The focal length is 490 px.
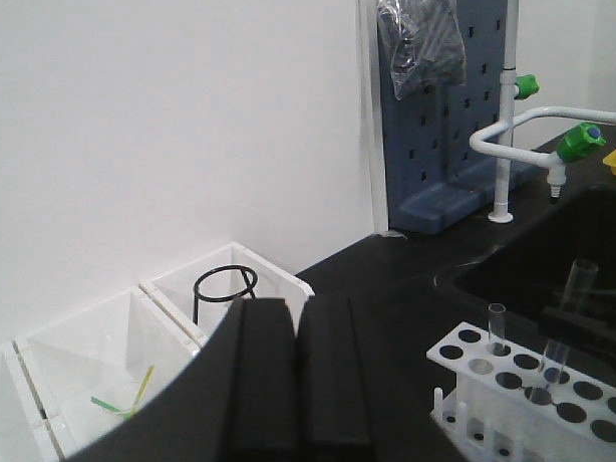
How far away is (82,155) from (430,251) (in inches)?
23.18

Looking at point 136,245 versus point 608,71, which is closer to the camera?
point 136,245

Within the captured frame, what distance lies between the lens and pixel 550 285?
103.1 cm

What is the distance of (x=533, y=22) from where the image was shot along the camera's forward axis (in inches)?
43.14

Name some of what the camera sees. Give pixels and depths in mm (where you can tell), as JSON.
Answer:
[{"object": "held tube", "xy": [578, 281]}, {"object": "rack", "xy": [523, 397], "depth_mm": 456}, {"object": "sink basin", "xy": [548, 262], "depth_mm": 998}]

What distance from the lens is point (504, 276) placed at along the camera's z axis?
0.897m

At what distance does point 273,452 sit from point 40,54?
57.9cm

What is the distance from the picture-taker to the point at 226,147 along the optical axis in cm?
70.9

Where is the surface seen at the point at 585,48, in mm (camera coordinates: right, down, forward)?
(711, -468, 1272)

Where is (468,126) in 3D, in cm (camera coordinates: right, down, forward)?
(33.2, -21.8, 102.6)

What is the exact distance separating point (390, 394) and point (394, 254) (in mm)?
813

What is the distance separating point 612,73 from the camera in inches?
49.94

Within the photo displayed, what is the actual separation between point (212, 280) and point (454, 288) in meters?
0.377

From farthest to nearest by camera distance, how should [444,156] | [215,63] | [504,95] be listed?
[444,156] > [504,95] > [215,63]

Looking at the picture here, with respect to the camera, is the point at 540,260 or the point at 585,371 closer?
the point at 585,371

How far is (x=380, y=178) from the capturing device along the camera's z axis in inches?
36.34

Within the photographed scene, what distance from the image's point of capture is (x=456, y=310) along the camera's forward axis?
2.406 feet

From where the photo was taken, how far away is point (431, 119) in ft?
3.096
